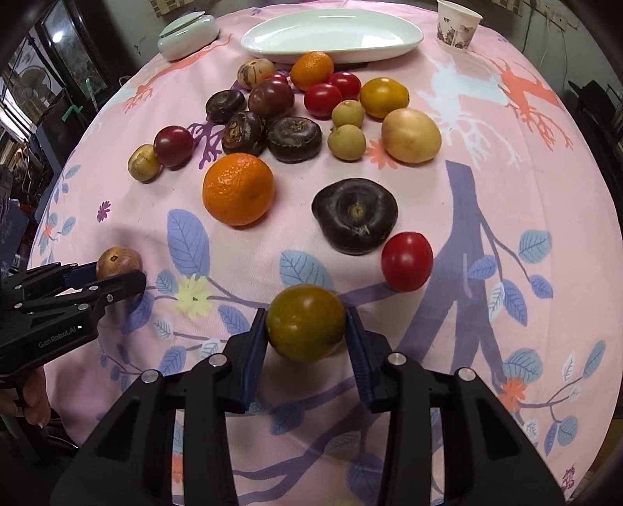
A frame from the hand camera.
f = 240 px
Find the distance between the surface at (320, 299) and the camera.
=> The surface at (320, 299) is at a depth of 4.2 inches.
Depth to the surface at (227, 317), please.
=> Along the camera's viewing axis, the surface at (227, 317) is 5.5 inches out.
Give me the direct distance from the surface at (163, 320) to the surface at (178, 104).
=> The Euclidean distance from the surface at (163, 320) to the surface at (178, 104) measures 10.6 inches.
